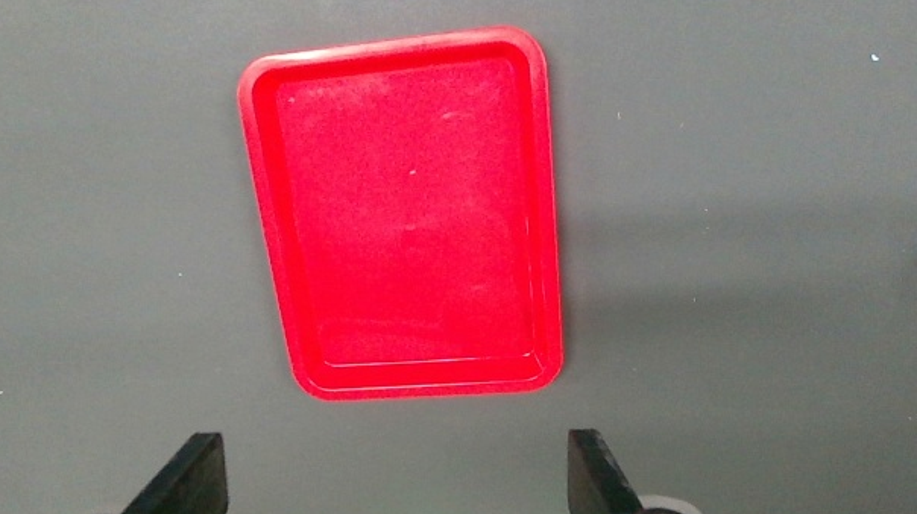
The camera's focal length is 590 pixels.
How far are the gripper fingertips from the red tray at (410, 219)? I need it in millimetres. Answer in a sentence. Measured from the fingertips, the red tray at (410, 219) is 395mm away.
